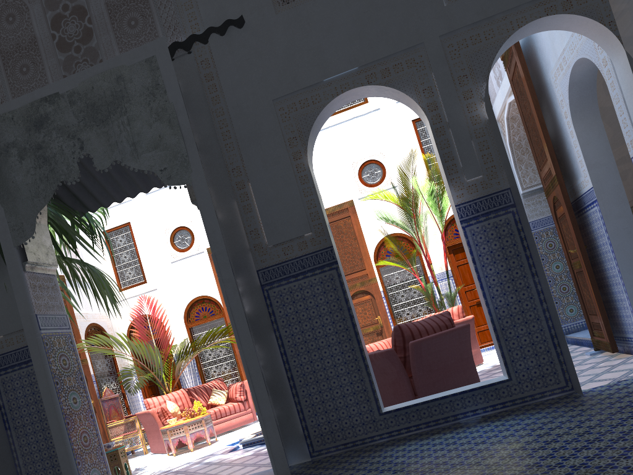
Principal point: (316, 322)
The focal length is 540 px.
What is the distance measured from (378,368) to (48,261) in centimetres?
216

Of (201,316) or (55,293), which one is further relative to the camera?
(201,316)

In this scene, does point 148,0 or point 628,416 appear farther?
point 148,0

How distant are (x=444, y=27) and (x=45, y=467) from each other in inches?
134

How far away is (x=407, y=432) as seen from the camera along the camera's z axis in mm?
2921

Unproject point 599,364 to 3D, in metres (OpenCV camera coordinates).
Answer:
(2.02, 0.30, 3.85)

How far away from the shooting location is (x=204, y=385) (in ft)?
23.2

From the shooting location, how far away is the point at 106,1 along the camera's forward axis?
10.6 feet

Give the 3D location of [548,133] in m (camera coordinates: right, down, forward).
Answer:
(1.68, -1.37, 3.92)

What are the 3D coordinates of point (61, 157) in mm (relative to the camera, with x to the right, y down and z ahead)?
(-1394, -906, 2961)

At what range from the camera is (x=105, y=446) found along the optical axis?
501 centimetres

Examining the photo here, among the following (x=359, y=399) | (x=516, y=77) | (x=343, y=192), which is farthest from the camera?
(x=343, y=192)

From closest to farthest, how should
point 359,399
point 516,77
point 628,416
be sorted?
point 628,416, point 359,399, point 516,77

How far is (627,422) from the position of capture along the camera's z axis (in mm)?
1998

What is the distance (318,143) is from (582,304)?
4619mm

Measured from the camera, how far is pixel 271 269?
3053 mm

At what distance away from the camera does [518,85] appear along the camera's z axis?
4.25 m

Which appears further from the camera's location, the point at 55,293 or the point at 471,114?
the point at 55,293

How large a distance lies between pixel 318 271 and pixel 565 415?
1.43 metres

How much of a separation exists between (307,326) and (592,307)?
2401 millimetres

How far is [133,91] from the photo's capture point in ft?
9.46

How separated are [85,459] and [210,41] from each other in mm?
2486

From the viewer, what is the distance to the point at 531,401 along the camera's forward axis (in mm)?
2809
